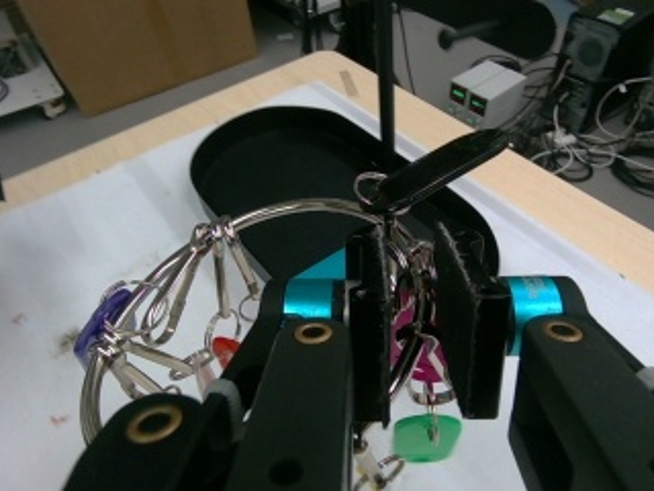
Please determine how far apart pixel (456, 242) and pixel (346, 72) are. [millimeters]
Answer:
That's roughly 517 millimeters.
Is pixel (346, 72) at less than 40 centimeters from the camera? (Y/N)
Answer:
N
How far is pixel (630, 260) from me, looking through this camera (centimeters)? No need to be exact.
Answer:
Somewhere near 34 centimeters.
